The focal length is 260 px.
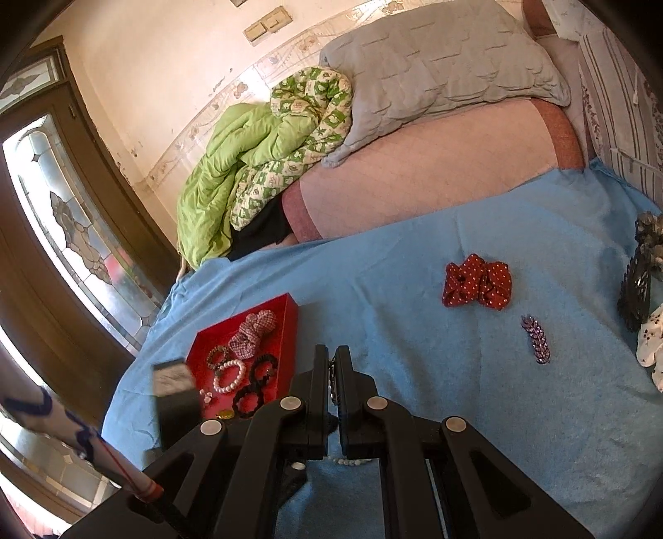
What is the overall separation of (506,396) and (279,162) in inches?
26.04

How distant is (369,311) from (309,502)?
260 mm

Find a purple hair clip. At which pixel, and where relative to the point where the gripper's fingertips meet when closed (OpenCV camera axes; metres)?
(537, 344), offset (0.208, 0.022, 0.055)

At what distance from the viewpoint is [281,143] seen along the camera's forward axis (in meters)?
0.550

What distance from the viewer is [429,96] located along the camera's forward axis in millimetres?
391

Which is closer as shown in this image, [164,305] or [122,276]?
[164,305]

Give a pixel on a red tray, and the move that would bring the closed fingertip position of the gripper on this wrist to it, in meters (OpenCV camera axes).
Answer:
(290, 328), offset (-0.058, 0.029, 0.263)

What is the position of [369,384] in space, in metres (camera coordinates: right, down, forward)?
(0.017, 0.039, 0.095)

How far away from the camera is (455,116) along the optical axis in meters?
0.406

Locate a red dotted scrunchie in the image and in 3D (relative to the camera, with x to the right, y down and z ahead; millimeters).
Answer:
(477, 286), at (171, 1, 255)

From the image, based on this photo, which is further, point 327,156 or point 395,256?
point 327,156

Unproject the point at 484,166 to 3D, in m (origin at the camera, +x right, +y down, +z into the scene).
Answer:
(0.330, -0.252, 0.417)

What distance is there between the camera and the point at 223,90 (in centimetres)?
68.4

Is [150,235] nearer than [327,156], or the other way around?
[327,156]

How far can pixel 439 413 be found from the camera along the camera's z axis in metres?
0.202

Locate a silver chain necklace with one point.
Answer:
[332, 384]

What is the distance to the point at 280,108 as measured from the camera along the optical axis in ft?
1.672

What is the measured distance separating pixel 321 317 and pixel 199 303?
425 mm

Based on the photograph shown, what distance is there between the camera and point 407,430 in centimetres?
6.4

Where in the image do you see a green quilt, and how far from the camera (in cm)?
(257, 158), 62.8 cm

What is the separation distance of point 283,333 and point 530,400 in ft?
1.059

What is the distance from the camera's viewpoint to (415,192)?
0.506m
